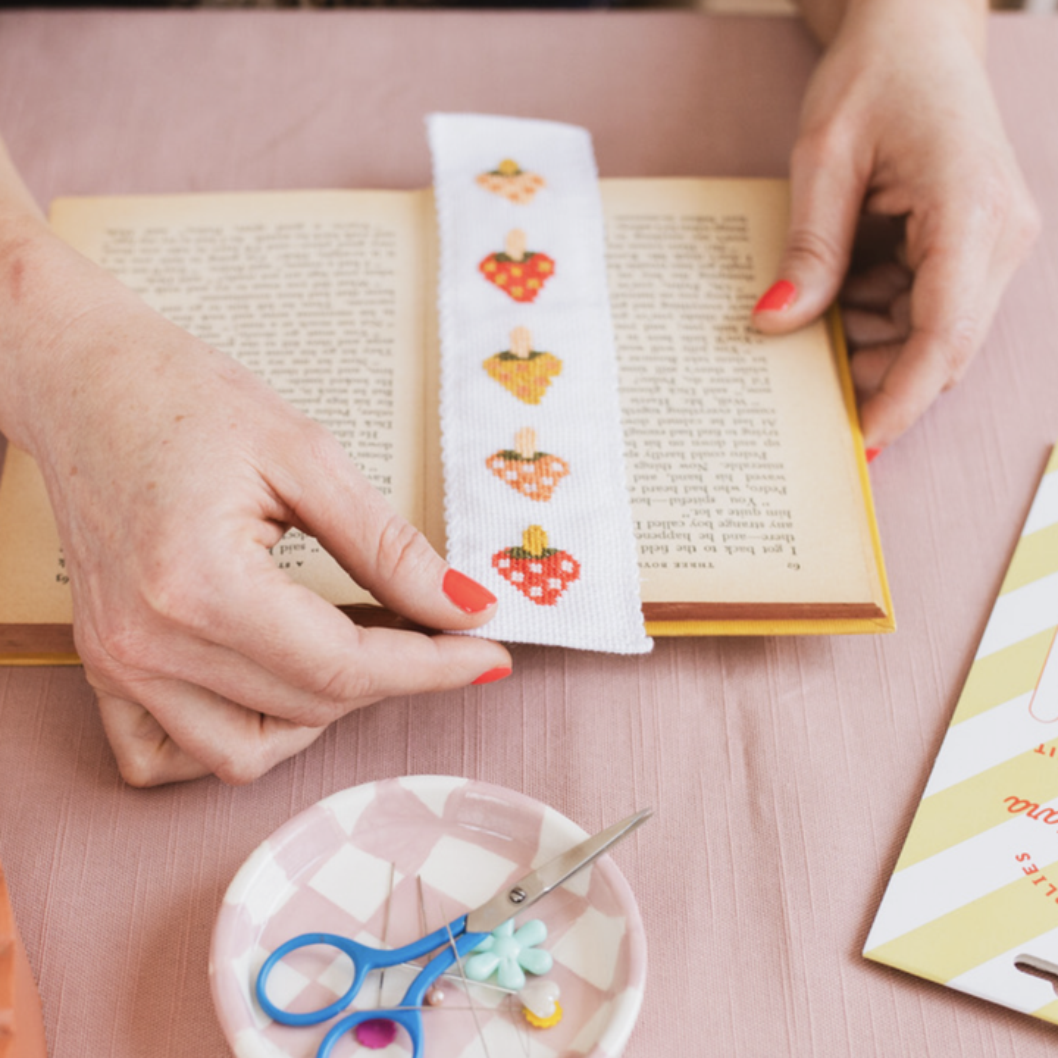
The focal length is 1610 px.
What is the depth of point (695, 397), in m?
0.46
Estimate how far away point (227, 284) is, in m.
0.48
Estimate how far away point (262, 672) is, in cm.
38.0
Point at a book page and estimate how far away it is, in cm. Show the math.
Location: (729, 409)
Edges: (670, 182), (779, 603)
Apparent size = √((779 - 670)² + (603 - 182)²) = 435 px
Actual size ≈ 12.2 cm
Distance from the camera = focal length · actual size / apparent size = 1610 · 12.2 / 435 = 45.2 cm
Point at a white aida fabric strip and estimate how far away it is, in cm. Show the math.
Location: (531, 384)
Edges: (500, 119), (562, 644)
Apparent size = √((562 - 500)² + (644 - 119)²) = 529 px
Actual size ≈ 14.9 cm
Distance from the camera = focal length · actual size / apparent size = 1610 · 14.9 / 529 = 45.3 cm
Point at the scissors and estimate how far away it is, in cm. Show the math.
Location: (429, 944)
Edges: (279, 1023), (650, 814)
Apparent size = √((650 - 279)² + (1023 - 814)²) = 426 px
Actual size ≈ 9.5 cm
Distance from the camera = focal length · actual size / apparent size = 1610 · 9.5 / 426 = 35.9 cm
